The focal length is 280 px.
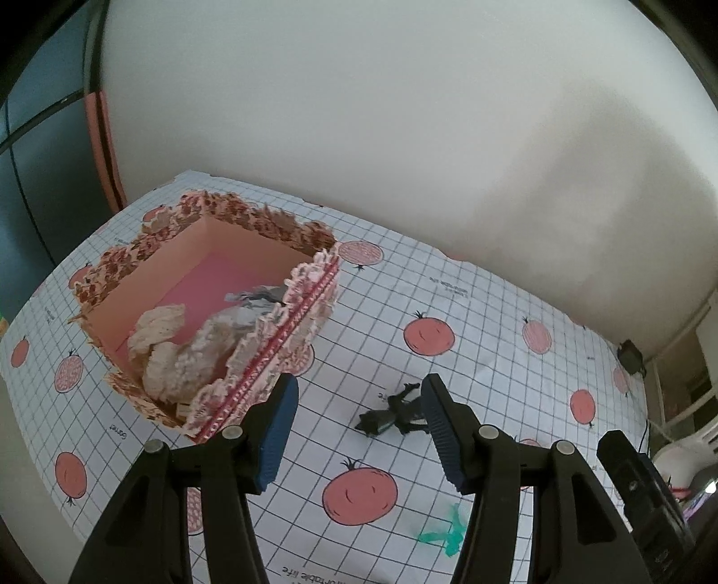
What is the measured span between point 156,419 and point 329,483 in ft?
0.55

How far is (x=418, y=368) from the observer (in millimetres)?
324

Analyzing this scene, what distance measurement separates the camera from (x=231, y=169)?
617 millimetres

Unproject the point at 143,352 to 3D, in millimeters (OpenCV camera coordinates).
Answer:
(-207, 44, 206)

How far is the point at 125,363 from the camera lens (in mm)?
257

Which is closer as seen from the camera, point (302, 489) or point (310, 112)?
point (302, 489)

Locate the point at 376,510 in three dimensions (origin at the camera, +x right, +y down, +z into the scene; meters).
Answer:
(0.019, 0.196, 0.215)

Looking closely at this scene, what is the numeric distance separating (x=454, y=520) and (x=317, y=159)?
64.1 centimetres

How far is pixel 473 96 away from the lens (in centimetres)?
32.0

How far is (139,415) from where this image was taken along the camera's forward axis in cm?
22.5

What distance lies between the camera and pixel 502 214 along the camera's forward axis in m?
0.44

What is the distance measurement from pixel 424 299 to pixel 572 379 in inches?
11.40

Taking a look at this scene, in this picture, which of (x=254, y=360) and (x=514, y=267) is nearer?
(x=254, y=360)

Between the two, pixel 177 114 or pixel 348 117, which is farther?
pixel 177 114

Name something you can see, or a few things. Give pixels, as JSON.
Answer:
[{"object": "floral lace-trimmed box", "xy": [287, 315]}]

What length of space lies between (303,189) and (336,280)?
1.229ft

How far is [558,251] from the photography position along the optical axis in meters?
0.42

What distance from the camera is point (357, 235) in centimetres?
47.2
